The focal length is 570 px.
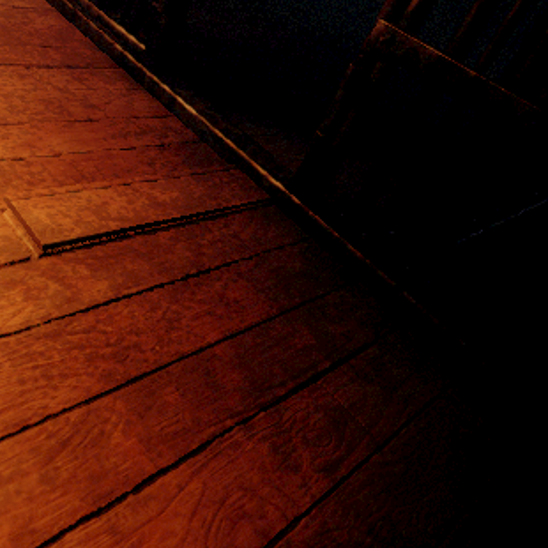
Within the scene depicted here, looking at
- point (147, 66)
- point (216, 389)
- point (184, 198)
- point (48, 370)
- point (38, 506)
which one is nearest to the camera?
point (38, 506)

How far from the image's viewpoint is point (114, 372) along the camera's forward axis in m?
1.47

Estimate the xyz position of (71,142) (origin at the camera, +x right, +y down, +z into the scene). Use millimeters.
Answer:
(-828, -536, 2158)

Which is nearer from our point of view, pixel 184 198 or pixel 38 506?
pixel 38 506

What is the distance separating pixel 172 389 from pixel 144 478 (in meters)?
0.26

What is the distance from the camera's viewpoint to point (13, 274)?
1544 mm

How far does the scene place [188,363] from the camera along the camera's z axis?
5.26 feet

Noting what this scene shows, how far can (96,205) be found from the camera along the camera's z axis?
1887 millimetres

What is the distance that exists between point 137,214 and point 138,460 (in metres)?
0.90

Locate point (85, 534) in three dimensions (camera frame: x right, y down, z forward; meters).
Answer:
(-0.38, 0.51, 1.17)

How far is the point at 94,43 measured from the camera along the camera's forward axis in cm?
299

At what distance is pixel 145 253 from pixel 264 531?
2.96 feet

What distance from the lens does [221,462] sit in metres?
1.43

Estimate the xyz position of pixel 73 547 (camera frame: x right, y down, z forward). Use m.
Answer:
(-0.40, 0.52, 1.14)

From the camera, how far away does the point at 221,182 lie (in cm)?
237

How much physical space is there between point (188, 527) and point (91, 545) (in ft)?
0.69

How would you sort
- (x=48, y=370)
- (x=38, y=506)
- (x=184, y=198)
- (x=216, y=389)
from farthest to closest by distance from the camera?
(x=184, y=198) > (x=216, y=389) > (x=48, y=370) > (x=38, y=506)

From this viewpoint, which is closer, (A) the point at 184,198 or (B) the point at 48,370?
(B) the point at 48,370

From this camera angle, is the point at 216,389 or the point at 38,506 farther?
the point at 216,389

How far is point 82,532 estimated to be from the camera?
117 cm

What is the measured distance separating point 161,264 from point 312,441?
2.32ft

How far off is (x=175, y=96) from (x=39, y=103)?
69 cm

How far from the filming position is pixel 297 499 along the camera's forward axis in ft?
4.78
